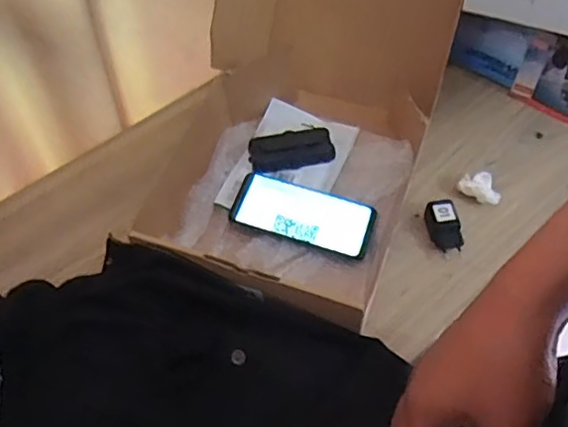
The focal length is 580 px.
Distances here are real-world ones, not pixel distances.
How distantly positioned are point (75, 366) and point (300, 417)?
0.725ft

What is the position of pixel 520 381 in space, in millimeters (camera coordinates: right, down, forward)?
(123, 87, 297)

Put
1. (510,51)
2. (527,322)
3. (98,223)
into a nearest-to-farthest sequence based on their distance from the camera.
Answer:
1. (527,322)
2. (98,223)
3. (510,51)

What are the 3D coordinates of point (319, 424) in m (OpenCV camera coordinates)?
(0.033, 0.193, 0.528)

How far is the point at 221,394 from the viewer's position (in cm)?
55.0

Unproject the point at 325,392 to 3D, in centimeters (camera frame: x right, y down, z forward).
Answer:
(4.0, 17.0, 54.7)

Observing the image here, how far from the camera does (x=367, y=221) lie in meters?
0.705

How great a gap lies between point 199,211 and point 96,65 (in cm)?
23.0

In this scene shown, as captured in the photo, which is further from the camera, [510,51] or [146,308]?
[510,51]

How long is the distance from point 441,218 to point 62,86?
50.2 centimetres

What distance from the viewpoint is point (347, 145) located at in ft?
2.508

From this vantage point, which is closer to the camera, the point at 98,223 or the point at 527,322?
the point at 527,322

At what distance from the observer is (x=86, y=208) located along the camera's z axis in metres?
0.735

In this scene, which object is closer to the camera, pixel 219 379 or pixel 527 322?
pixel 527 322

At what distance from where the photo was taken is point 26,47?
703 mm

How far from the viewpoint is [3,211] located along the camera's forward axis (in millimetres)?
724

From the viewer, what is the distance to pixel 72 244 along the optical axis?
708 millimetres

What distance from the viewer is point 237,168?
74.9cm

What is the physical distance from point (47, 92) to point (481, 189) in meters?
0.561

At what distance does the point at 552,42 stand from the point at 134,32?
0.567 metres

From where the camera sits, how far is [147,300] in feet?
1.939

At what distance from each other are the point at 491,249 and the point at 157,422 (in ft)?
1.382

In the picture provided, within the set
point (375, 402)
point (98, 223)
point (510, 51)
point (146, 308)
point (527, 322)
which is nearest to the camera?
point (527, 322)
